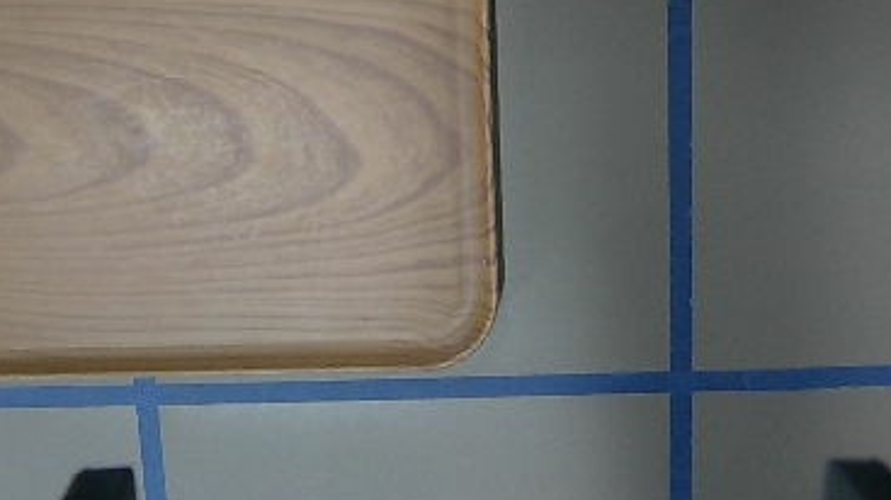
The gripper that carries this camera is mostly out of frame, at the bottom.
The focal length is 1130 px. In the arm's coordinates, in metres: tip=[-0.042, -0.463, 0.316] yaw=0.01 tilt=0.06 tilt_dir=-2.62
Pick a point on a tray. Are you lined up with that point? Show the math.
Tray: at (122, 120)
Where the gripper would land: (456, 115)
Error right in the image: about -0.146 m
Error up in the image: about 0.000 m
Image right, in the arm's axes = (cos(yaw), sin(yaw)) = (cos(0.01), sin(0.01)) = (1.000, 0.010)
Image up, in the arm's axes = (-sin(yaw), cos(yaw)) = (-0.010, 1.000)
Move = error right * image right + error up * image up = -0.146 * (1.000, 0.010) + 0.000 * (-0.010, 1.000) = (-0.146, -0.001) m
New position = tip + move = (-0.042, -0.463) + (-0.146, -0.001) = (-0.188, -0.464) m
Distance to move = sqrt((-0.146)^2 + (-0.001)^2) = 0.146 m
Lined up (within 0.02 m)? 0.146 >= 0.02, so no
